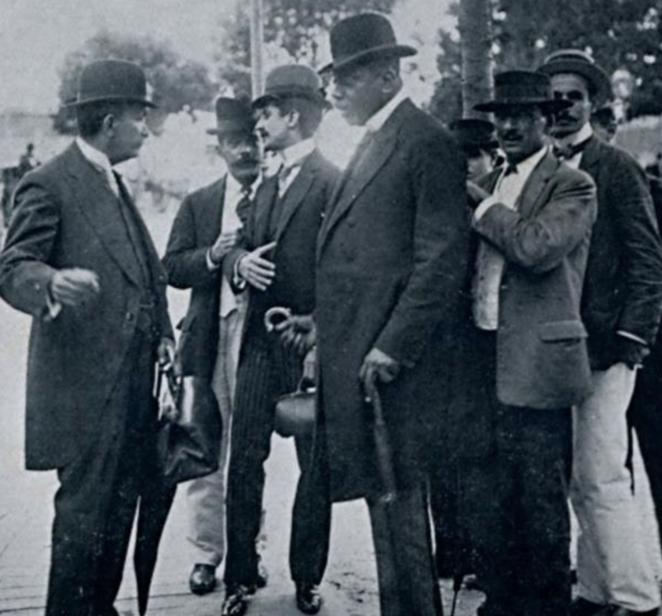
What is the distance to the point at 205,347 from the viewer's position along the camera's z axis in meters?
5.15

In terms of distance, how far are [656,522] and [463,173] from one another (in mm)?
2064

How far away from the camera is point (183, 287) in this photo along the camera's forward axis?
5267 millimetres

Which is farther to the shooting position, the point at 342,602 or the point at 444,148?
the point at 342,602

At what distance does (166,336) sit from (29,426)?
621 mm

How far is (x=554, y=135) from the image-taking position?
4812 mm

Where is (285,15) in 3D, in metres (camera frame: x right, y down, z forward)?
(-0.46, -2.96, 12.17)

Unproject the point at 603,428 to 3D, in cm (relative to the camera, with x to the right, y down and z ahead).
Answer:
(102, 45, 448)

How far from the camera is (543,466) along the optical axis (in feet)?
13.5

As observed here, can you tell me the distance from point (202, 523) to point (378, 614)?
973mm

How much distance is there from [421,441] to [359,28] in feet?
4.62

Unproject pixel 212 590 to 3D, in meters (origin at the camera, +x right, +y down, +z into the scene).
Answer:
(-0.50, 1.19, 5.06)

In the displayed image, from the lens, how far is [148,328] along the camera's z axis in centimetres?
425

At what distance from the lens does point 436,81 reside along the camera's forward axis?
3501cm

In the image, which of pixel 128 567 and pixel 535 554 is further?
pixel 128 567

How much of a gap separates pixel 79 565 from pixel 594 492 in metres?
1.90

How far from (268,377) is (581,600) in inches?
59.7

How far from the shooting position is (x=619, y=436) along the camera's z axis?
14.8 ft

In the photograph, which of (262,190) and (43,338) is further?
(262,190)

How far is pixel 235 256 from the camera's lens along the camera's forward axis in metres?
4.91

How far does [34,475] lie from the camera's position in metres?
7.38
